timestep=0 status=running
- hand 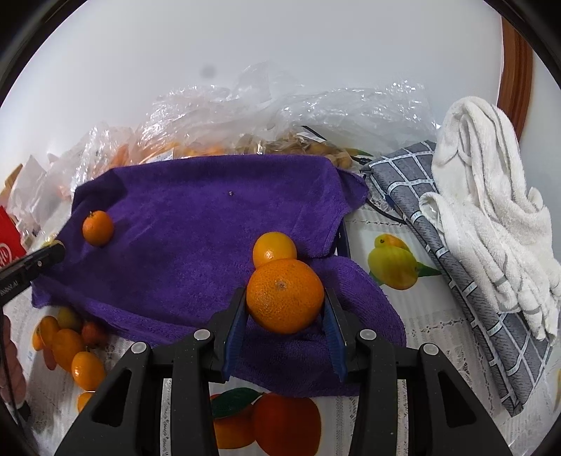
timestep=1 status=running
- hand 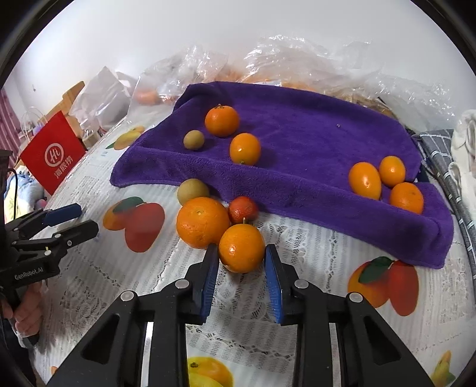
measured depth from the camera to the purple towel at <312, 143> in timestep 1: 8.0 in
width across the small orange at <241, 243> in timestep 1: 1.1 in
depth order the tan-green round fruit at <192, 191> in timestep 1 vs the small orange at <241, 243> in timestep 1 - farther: the tan-green round fruit
